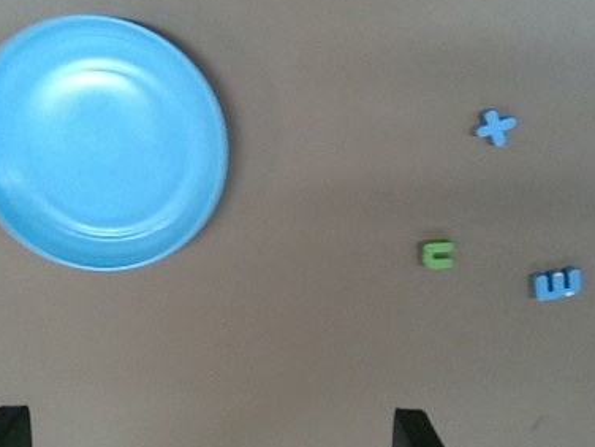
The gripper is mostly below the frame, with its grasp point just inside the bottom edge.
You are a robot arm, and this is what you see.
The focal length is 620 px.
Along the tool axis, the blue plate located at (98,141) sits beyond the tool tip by 335 millimetres.
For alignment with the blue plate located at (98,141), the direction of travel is left.
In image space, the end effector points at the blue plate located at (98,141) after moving up.
